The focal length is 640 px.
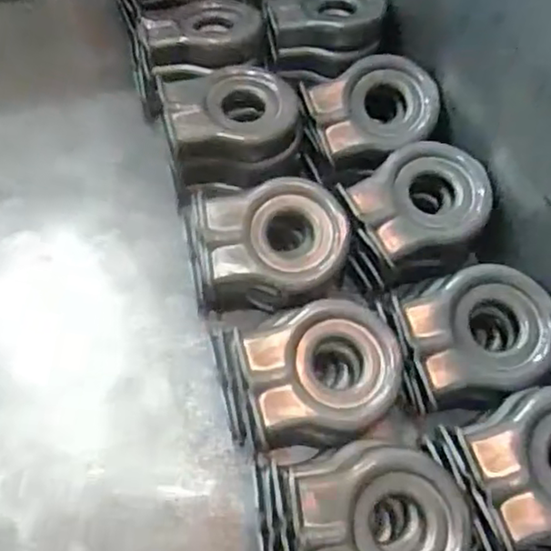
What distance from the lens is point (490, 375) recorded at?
48.8 centimetres

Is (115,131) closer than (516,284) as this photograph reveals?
No

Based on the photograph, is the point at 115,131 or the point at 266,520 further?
the point at 115,131

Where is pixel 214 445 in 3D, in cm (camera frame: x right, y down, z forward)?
(-5.0, 13.6, 51.7)

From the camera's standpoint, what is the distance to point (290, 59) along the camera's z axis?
0.635 m

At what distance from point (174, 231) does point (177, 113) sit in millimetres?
109

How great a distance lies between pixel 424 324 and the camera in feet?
1.632

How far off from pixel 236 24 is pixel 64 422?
0.408 metres

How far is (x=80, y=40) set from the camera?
2.187ft

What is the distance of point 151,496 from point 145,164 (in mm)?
306

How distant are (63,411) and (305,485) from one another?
0.213 metres

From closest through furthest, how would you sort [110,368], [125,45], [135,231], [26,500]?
[26,500] → [110,368] → [135,231] → [125,45]

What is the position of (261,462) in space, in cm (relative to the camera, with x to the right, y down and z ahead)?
(-1.1, 14.4, 49.7)

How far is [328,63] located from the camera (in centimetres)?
63.3

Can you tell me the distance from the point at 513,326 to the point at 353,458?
0.550ft

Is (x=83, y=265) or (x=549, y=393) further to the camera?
(x=83, y=265)

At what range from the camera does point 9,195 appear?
1.926ft

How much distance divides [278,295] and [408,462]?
0.173 meters

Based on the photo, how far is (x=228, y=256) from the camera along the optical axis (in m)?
0.515

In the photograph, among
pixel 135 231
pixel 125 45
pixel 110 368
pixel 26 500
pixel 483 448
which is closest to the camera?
pixel 483 448

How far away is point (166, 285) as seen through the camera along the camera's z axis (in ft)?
1.859

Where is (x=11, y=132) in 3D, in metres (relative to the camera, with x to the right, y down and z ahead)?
(-0.260, -0.141, 0.609)

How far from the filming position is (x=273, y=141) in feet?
1.800
